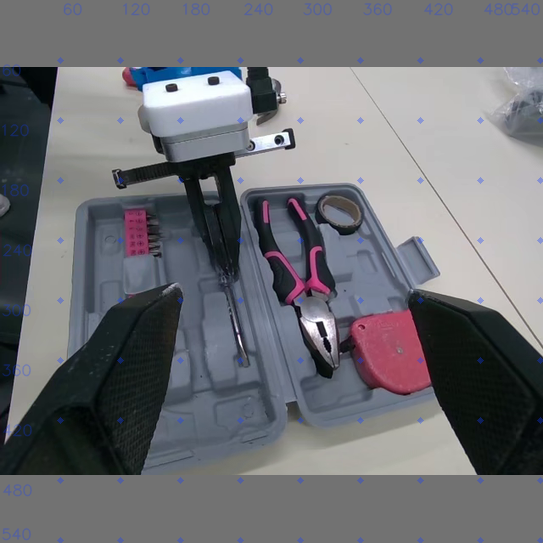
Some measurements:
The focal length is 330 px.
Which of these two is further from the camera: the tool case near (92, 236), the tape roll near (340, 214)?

tape roll

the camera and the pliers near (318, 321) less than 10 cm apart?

No.

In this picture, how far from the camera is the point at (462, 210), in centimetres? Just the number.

37

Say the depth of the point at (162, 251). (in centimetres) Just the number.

26

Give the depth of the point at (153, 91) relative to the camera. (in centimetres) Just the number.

15

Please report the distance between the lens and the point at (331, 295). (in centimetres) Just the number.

26

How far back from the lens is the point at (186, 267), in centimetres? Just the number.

25

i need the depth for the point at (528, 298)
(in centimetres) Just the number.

32

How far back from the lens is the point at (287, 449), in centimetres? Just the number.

21

